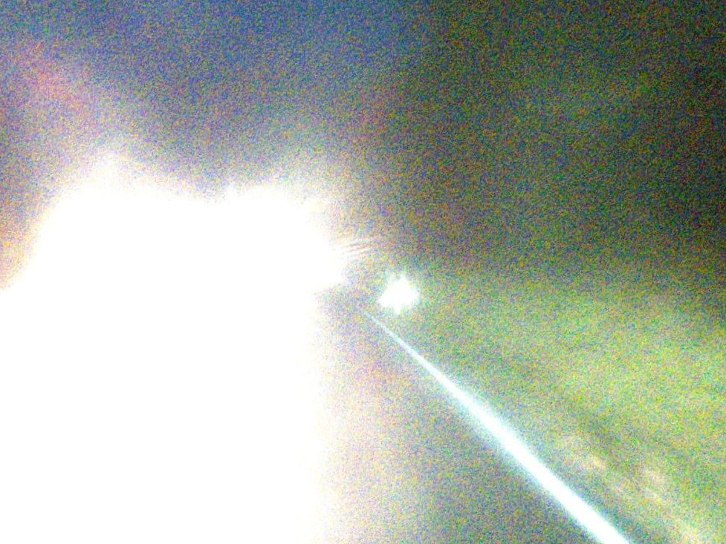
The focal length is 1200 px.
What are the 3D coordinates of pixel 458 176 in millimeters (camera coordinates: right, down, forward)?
(3520, -3397, 44505)

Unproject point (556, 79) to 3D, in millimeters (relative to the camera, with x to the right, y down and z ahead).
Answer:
(4816, -4571, 29913)

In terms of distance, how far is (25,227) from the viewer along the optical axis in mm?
30686

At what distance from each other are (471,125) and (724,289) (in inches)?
1478

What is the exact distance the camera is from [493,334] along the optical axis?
74.3 ft

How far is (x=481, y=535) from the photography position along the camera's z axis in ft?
22.8

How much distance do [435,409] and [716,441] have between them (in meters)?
3.46

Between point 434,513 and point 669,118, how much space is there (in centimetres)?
1270

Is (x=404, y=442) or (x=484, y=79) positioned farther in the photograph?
(x=484, y=79)

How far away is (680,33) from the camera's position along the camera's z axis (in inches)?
718

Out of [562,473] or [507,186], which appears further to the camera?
[507,186]

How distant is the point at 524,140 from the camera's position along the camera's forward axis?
35136mm

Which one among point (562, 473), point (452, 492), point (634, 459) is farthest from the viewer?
point (634, 459)

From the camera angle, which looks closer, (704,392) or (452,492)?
(452,492)

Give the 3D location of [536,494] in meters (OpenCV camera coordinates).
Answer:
(1.15, 1.40, 7.96)

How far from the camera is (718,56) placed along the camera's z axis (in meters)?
17.0

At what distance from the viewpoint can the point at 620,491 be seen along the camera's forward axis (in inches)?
325

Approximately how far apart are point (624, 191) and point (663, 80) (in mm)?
3837

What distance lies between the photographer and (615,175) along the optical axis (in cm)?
2414

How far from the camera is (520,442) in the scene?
1024 cm

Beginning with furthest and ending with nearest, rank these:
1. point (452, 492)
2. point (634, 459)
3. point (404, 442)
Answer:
point (404, 442) → point (634, 459) → point (452, 492)

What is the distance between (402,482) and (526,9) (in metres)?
28.0

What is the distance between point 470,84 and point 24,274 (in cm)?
1204
